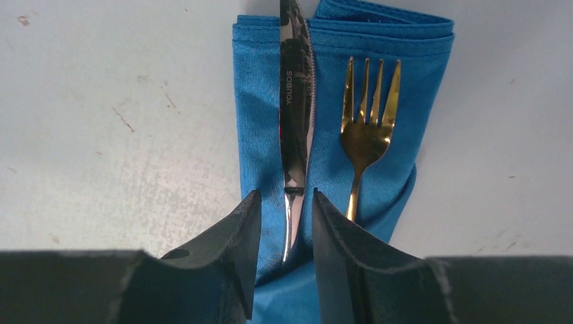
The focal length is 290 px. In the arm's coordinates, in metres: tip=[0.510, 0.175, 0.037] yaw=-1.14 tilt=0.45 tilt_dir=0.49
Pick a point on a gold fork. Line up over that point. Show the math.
Gold fork: pixel (365, 136)
Going straight down, the gripper lands at: (285, 194)
Offset right in the picture ≈ 0.038 m
Offset up in the picture ≈ 0.030 m
Picture right, in the arm's axes = (cos(yaw), sin(yaw)) = (cos(-1.14), sin(-1.14)) = (0.418, -0.909)
Picture up, in the arm's axes = (-sin(yaw), cos(yaw)) = (0.909, 0.418)
Move = offset right × picture right + offset up × picture up = 0.038 × (0.418, -0.909) + 0.030 × (0.909, 0.418) = (0.043, -0.022) m
Target = tip + move = (0.510, 0.175) + (0.043, -0.022) = (0.553, 0.153) m
Length of the move = √(0.043² + (-0.022)²) = 0.048 m
Already lined up (within 0.02 m)? 0.048 ≥ 0.02, so no
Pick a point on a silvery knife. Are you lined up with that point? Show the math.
Silvery knife: pixel (297, 62)
Going straight down, the gripper lands at: (285, 194)
Offset right in the picture ≈ 0.005 m
Offset up in the picture ≈ 0.065 m
Picture right, in the arm's axes = (cos(yaw), sin(yaw)) = (cos(-1.14), sin(-1.14)) = (0.418, -0.909)
Picture up, in the arm's axes = (-sin(yaw), cos(yaw)) = (0.909, 0.418)
Move = offset right × picture right + offset up × picture up = 0.005 × (0.418, -0.909) + 0.065 × (0.909, 0.418) = (0.061, 0.023) m
Target = tip + move = (0.510, 0.175) + (0.061, 0.023) = (0.571, 0.198) m
Length of the move = √(0.061² + 0.023²) = 0.065 m
Lined up (within 0.02 m)? 0.065 ≥ 0.02, so no
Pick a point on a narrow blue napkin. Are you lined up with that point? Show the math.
Narrow blue napkin: pixel (361, 30)
Going straight down, the gripper lands at: (285, 194)
Offset right in the picture ≈ 0.030 m
Offset up in the picture ≈ 0.078 m
Picture right, in the arm's axes = (cos(yaw), sin(yaw)) = (cos(-1.14), sin(-1.14)) = (0.418, -0.909)
Picture up, in the arm's axes = (-sin(yaw), cos(yaw)) = (0.909, 0.418)
Move = offset right × picture right + offset up × picture up = 0.030 × (0.418, -0.909) + 0.078 × (0.909, 0.418) = (0.083, 0.005) m
Target = tip + move = (0.510, 0.175) + (0.083, 0.005) = (0.593, 0.180) m
Length of the move = √(0.083² + 0.005²) = 0.083 m
Lined up (within 0.02 m)? 0.083 ≥ 0.02, so no
